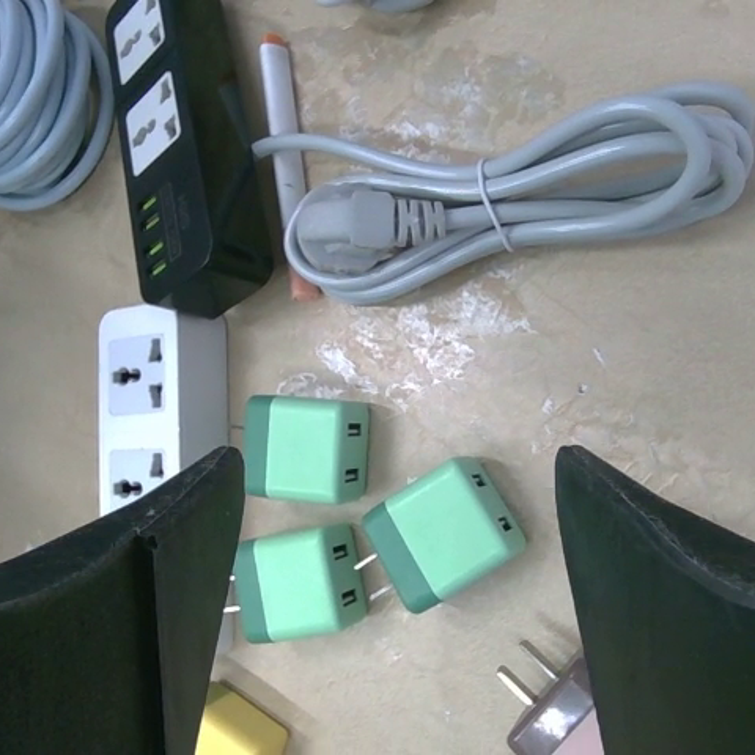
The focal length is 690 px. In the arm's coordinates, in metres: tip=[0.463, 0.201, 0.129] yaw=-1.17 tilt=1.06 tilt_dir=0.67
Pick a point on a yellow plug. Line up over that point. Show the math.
Yellow plug: pixel (252, 727)
Where the gripper would land: (535, 460)
Offset right in the image: about -0.119 m
Offset up in the image: about -0.111 m
Image right, in the arm's axes = (cos(yaw), sin(yaw)) = (cos(-1.17), sin(-1.17)) = (0.390, -0.921)
Image up, in the arm's axes = (-sin(yaw), cos(yaw)) = (0.921, 0.390)
Move = offset right * image right + offset up * image up = -0.119 * (0.390, -0.921) + (-0.111) * (0.921, 0.390) = (-0.149, 0.066) m
New position = tip + move = (0.463, 0.201) + (-0.149, 0.066) = (0.314, 0.267) m
Length of the move = sqrt((-0.149)^2 + 0.066^2) = 0.163 m
Lined up before the move (within 0.02 m)? 0.163 >= 0.02, so no
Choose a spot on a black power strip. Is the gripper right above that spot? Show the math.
Black power strip: pixel (191, 176)
Where the gripper would land: (535, 460)
Offset right in the image: about -0.120 m
Offset up in the image: about 0.111 m
Image right, in the arm's axes = (cos(yaw), sin(yaw)) = (cos(-1.17), sin(-1.17)) = (0.390, -0.921)
Image up, in the arm's axes = (-sin(yaw), cos(yaw)) = (0.921, 0.390)
Move = offset right * image right + offset up * image up = -0.120 * (0.390, -0.921) + 0.111 * (0.921, 0.390) = (0.055, 0.154) m
New position = tip + move = (0.463, 0.201) + (0.055, 0.154) = (0.518, 0.355) m
Length of the move = sqrt(0.055^2 + 0.154^2) = 0.164 m
Lined up (within 0.02 m)? 0.164 >= 0.02, so no
